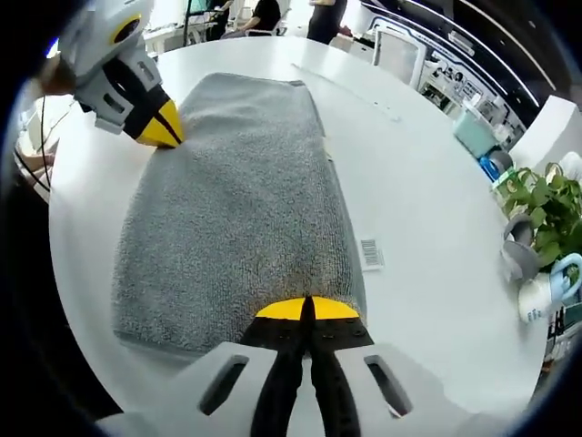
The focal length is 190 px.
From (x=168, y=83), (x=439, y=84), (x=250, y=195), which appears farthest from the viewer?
(x=439, y=84)

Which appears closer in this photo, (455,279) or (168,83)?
(455,279)

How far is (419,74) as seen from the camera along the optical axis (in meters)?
0.660

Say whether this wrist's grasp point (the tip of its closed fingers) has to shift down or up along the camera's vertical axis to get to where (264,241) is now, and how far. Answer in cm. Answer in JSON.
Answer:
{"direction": "up", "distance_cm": 3.5}

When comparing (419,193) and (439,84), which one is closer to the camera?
(419,193)

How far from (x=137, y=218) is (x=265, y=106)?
0.192 meters

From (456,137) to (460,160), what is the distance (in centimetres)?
21.0

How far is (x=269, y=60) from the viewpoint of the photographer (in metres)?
0.365

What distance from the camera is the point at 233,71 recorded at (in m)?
0.290

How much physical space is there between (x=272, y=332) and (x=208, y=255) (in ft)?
0.227

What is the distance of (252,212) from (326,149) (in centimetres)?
11.9

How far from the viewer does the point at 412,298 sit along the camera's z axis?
0.454 feet

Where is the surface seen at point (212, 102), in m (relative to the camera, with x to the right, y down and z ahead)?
(-0.116, -0.142, 0.202)

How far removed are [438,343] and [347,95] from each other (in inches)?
16.51

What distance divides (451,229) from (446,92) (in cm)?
290.0

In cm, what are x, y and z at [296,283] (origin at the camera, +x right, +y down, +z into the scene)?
(-0.3, 4.6, 11.8)

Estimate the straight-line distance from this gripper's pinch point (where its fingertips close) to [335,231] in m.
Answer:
0.045

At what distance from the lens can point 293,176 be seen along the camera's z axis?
16.1 cm

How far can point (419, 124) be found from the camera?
0.370 meters

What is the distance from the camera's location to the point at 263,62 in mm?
349

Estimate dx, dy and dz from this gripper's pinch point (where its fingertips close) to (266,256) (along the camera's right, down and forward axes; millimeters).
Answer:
(-34, -26, -5)

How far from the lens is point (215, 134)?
0.558 feet

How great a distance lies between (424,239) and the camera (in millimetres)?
176

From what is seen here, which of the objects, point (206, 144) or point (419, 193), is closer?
point (206, 144)

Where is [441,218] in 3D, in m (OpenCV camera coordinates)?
(0.184, 0.008, 0.204)

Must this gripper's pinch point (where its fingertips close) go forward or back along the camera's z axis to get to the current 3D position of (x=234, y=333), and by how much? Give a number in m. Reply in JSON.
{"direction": "back", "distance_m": 0.033}

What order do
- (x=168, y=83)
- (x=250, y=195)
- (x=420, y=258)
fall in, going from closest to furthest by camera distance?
(x=250, y=195) < (x=420, y=258) < (x=168, y=83)
